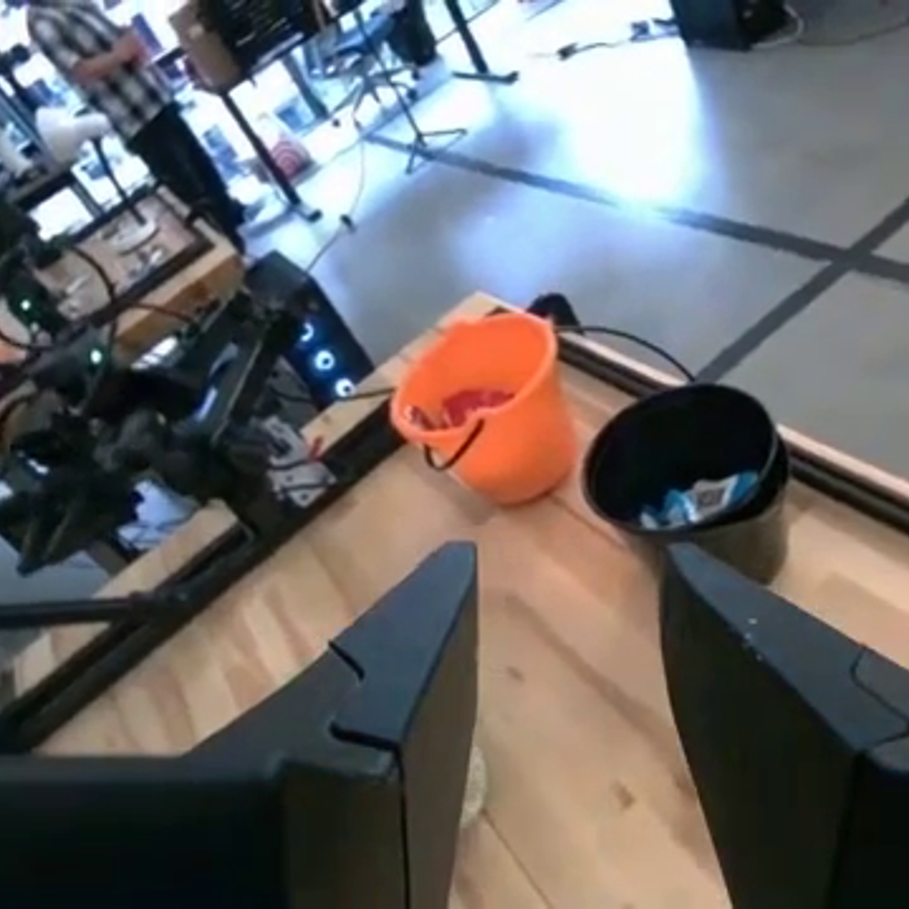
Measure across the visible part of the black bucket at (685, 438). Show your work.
True size ≈ 14.8 cm
Edges: (591, 447), (784, 494)
Apparent size = sqrt((784 - 591)^2 + (494 - 447)^2) = 199 px
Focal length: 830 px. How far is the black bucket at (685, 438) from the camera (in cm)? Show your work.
Distance = focal length * true size / apparent size = 830 * 14.8 / 199 = 61.7 cm
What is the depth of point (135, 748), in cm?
78.6
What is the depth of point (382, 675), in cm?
6.9
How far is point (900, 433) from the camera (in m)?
1.72
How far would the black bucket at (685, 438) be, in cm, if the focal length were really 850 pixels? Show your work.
Distance = focal length * true size / apparent size = 850 * 14.8 / 199 = 63.2 cm
